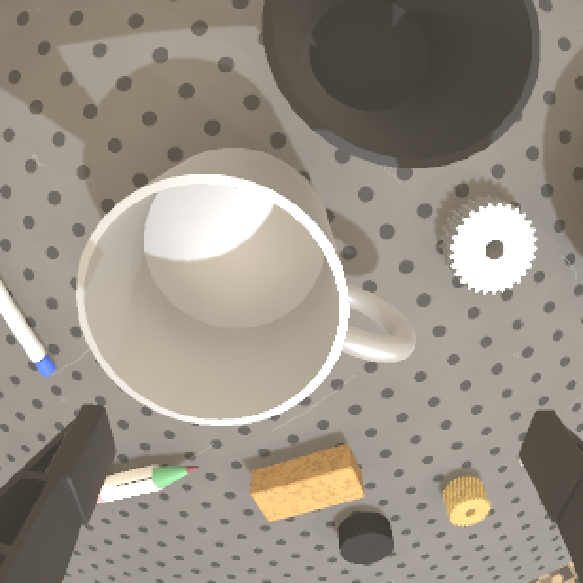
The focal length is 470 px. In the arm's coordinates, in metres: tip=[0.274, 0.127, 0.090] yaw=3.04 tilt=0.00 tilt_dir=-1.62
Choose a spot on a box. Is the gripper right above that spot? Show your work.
Box: pixel (307, 483)
Going straight down, the gripper lands at: (309, 267)
Offset right in the image ≈ 0.005 m
Offset up in the image ≈ -0.124 m
Image right, in the arm's axes = (cos(yaw), sin(yaw)) = (cos(3.04), sin(3.04)) = (-0.995, 0.101)
Image up, in the arm's axes = (-sin(yaw), cos(yaw)) = (-0.101, -0.995)
Move = offset right × image right + offset up × image up = 0.005 × (-0.995, 0.101) + (-0.124) × (-0.101, -0.995) = (0.008, 0.124) m
Target = tip + move = (0.274, 0.127) + (0.008, 0.124) = (0.282, 0.251) m
Distance to move = √(0.008² + 0.124²) = 0.124 m
Lined up (within 0.02 m)? 0.124 ≥ 0.02, so no
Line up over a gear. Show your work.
Gear: pixel (474, 237)
Going straight down, the gripper lands at: (309, 267)
Offset right in the image ≈ 0.073 m
Offset up in the image ≈ 0.023 m
Image right, in the arm's axes = (cos(yaw), sin(yaw)) = (cos(3.04), sin(3.04)) = (-0.995, 0.101)
Image up, in the arm's axes = (-sin(yaw), cos(yaw)) = (-0.101, -0.995)
Move = offset right × image right + offset up × image up = 0.073 × (-0.995, 0.101) + 0.023 × (-0.101, -0.995) = (-0.075, -0.016) m
Target = tip + move = (0.274, 0.127) + (-0.075, -0.016) = (0.199, 0.111) m
Distance to move = √((-0.075)² + (-0.016)²) = 0.077 m
Lined up to begin with (within 0.02 m)? 0.077 ≥ 0.02, so no
